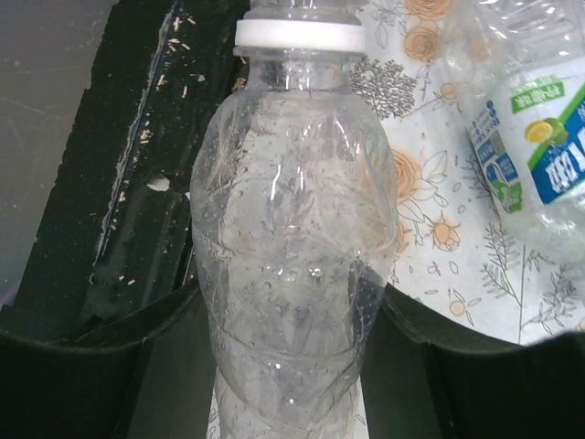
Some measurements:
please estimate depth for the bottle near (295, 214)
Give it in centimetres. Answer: 7.9 cm.
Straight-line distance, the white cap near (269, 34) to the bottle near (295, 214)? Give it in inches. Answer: 1.5 in.
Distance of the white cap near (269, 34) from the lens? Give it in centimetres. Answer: 7.5 cm.
